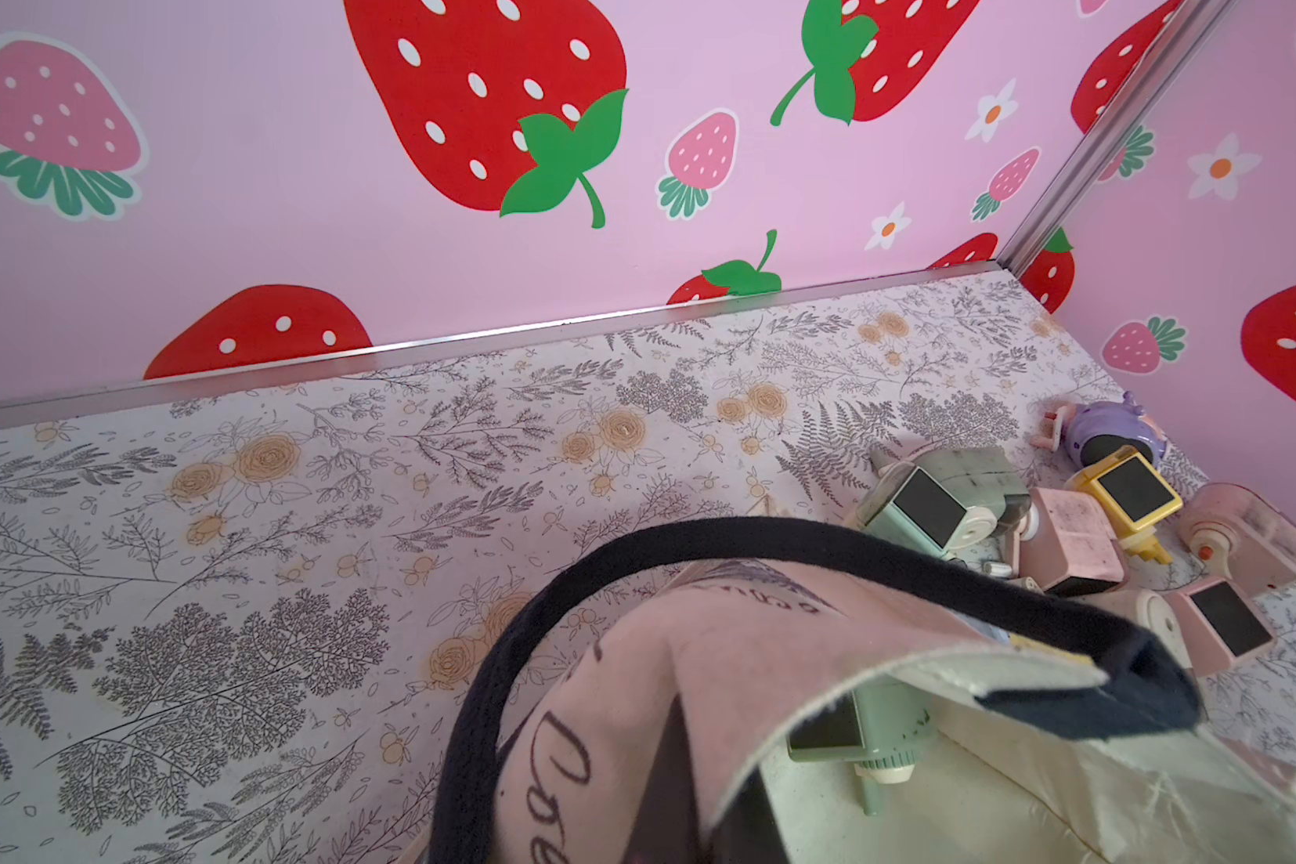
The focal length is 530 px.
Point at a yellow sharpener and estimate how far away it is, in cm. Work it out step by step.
Location: (1138, 500)
Endpoints: (1113, 527), (1164, 481)
Span in the image = sqrt((1164 - 1113)^2 + (527 - 481)^2) = 69 px
True span: about 5.4 cm
Depth = focal length * true span / span in the image = 530 * 5.4 / 69 = 41.5 cm
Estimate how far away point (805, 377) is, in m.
0.532
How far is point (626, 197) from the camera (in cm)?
44.8
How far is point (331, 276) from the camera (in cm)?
39.3
